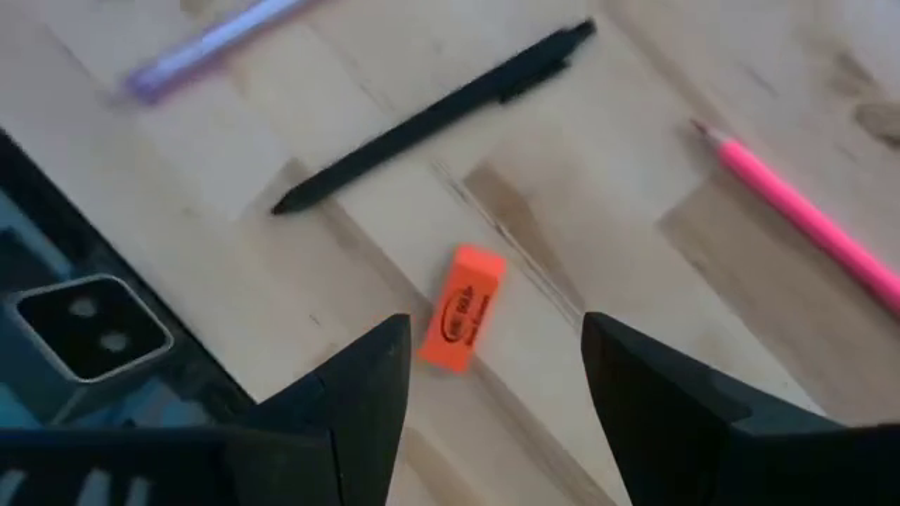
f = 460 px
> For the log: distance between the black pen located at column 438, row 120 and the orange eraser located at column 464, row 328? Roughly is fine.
8 centimeters
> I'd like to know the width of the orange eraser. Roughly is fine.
2 centimeters
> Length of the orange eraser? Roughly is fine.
5 centimeters
